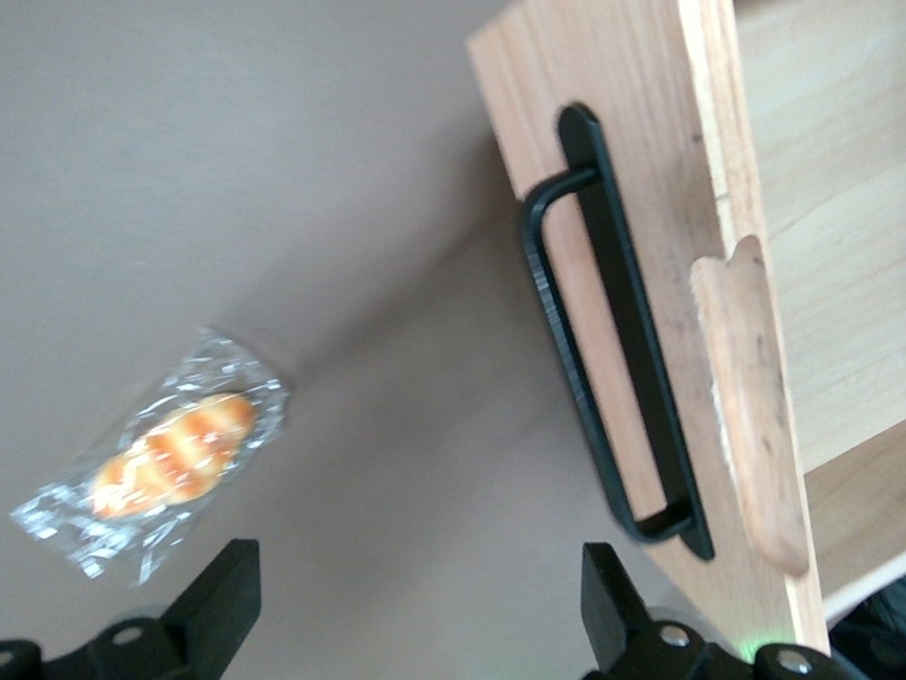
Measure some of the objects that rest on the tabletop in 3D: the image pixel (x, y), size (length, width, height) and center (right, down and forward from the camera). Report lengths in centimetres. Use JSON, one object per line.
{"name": "plastic wrapped bread", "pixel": [136, 495], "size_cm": [19.8, 9.7, 3.5], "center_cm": [-20.7, 9.4, 39.5]}

